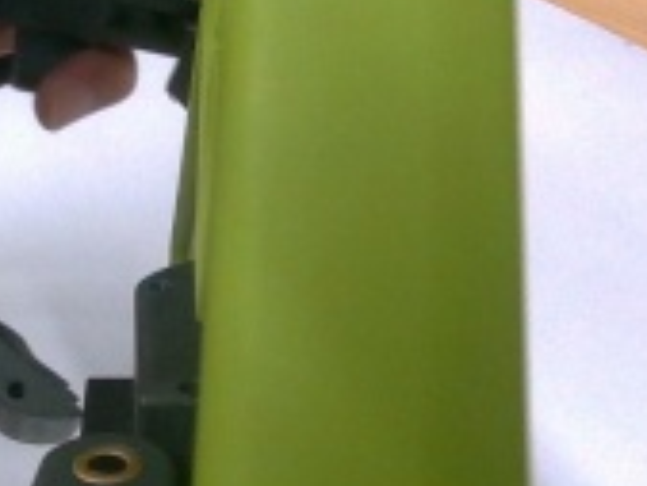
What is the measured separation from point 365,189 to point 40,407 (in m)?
0.097

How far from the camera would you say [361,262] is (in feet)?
0.184

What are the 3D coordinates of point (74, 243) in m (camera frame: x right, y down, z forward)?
(-0.125, 0.000, 0.408)

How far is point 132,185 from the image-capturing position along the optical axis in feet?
1.446

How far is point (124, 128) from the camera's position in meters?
0.481

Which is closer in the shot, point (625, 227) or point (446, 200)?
point (446, 200)

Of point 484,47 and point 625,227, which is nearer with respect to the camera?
point 484,47

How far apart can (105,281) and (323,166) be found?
346 millimetres

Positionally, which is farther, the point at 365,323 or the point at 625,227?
the point at 625,227

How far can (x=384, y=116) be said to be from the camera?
59 mm

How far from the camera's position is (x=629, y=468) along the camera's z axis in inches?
12.22

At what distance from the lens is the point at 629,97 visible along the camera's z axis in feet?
1.561

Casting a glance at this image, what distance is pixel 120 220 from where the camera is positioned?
1.377ft

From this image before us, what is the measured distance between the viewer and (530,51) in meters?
0.513

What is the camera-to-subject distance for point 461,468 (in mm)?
54

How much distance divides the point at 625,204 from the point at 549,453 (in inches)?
5.63

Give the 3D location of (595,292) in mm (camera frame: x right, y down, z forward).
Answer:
(107, 21, 373)

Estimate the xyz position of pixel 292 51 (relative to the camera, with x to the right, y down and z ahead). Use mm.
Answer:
(-2, -13, 60)

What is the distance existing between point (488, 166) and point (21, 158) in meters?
0.447
